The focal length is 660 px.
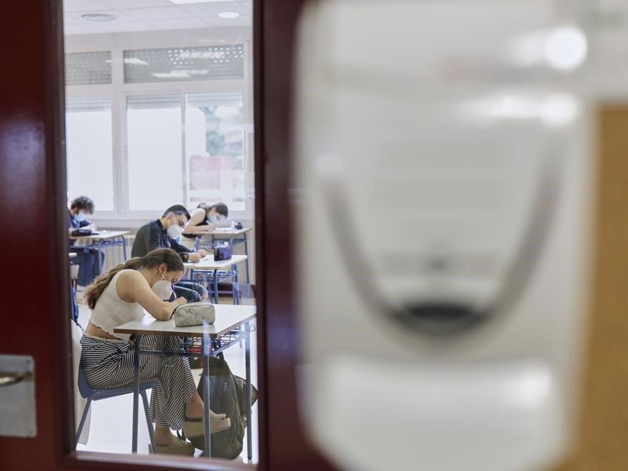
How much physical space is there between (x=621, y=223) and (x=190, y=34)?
5973mm

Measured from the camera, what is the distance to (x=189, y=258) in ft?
13.5

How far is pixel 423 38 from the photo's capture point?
34cm

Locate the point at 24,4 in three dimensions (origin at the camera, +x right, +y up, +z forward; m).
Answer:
(-0.37, 0.30, 0.83)

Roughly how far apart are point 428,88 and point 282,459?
586mm

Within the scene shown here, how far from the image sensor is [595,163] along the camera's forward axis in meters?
0.37

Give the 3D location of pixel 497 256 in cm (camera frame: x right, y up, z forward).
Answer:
(10, -1, 34)

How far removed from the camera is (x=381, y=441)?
1.11 ft

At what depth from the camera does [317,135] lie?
1.14 feet

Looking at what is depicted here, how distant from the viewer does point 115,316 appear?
2.79 meters

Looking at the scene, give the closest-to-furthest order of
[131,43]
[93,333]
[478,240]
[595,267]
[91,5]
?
[478,240] → [595,267] → [93,333] → [91,5] → [131,43]

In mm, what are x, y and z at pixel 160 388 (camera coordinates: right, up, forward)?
(-676, -671, 2871)

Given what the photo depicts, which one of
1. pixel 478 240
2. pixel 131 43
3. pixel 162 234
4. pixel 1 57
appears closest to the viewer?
pixel 478 240

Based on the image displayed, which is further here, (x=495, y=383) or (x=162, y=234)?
(x=162, y=234)

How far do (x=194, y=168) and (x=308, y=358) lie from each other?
5.98m

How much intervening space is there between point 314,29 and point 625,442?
0.53 m

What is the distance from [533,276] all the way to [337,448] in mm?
139

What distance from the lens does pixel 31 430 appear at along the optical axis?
87 cm

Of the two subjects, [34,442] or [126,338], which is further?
[126,338]

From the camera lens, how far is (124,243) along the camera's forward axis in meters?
6.14

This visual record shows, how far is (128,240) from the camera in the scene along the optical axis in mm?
6252

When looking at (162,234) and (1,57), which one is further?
(162,234)

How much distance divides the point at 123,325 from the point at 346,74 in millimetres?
2584
